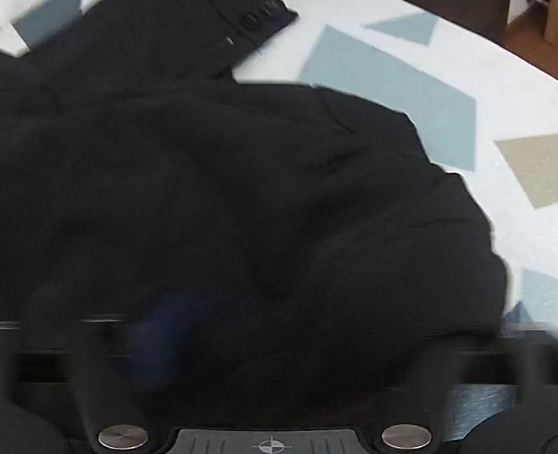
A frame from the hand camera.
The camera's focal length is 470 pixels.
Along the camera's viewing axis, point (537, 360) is 75 millimeters out.
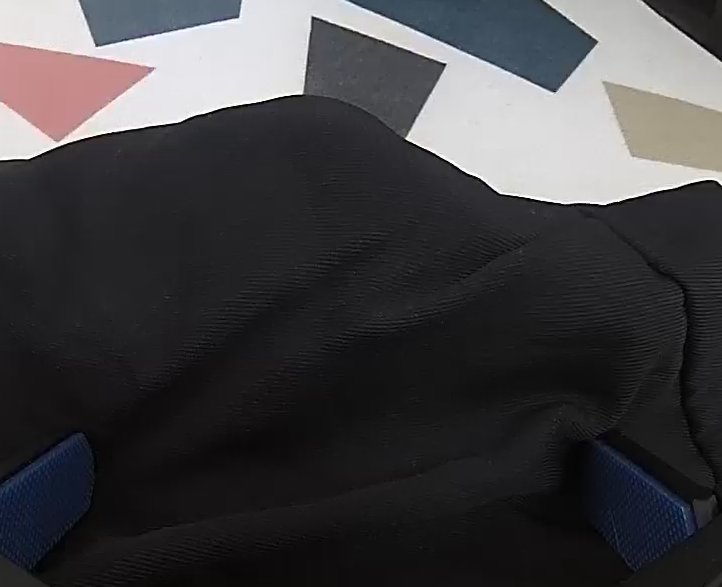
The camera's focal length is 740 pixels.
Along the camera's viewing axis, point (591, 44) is 297 millimeters out.
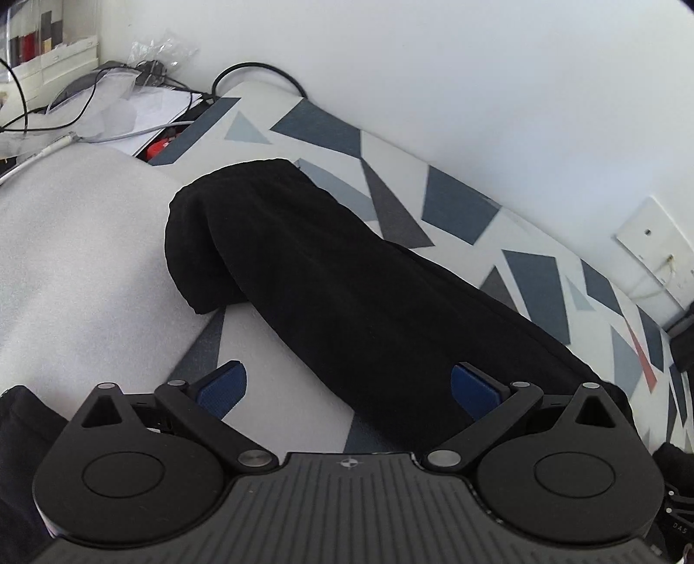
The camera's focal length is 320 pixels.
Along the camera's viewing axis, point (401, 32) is 272 millimeters out.
